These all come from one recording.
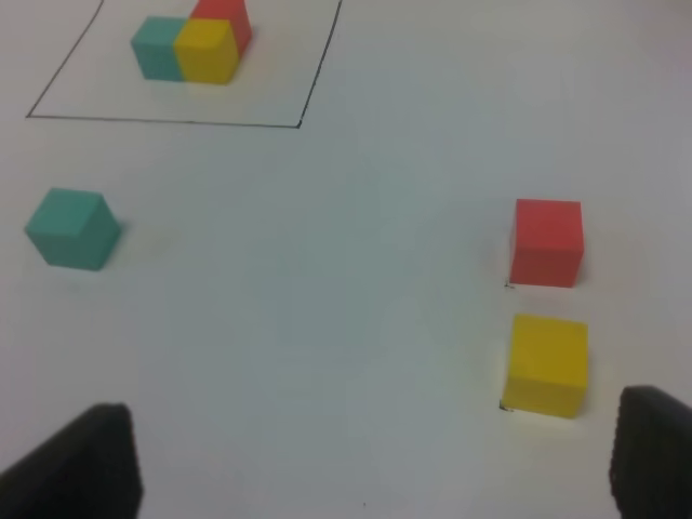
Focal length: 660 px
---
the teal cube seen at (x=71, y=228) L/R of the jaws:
Left.
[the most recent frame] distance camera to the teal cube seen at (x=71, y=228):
445 millimetres.
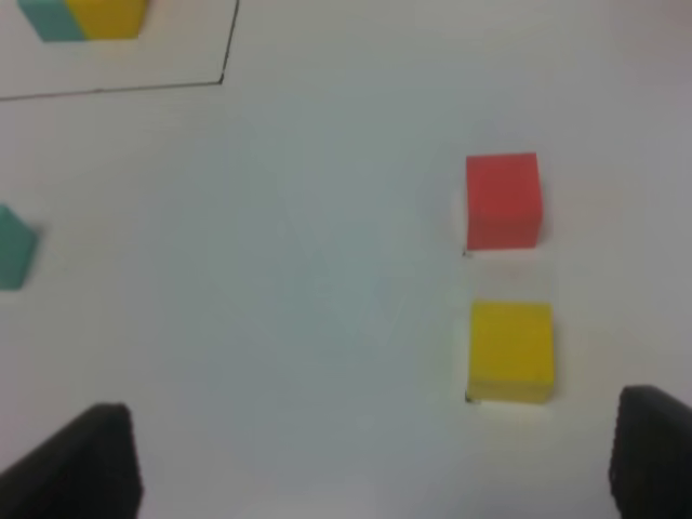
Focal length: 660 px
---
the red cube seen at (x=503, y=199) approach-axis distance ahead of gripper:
248 millimetres.
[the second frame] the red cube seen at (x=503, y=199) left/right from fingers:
91 millimetres right.
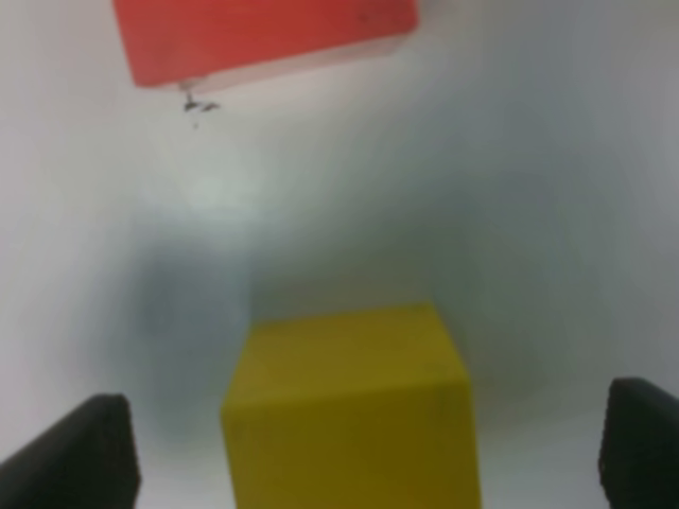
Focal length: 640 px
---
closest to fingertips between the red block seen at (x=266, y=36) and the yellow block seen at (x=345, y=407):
The yellow block.
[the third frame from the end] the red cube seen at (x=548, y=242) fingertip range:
312 millimetres.
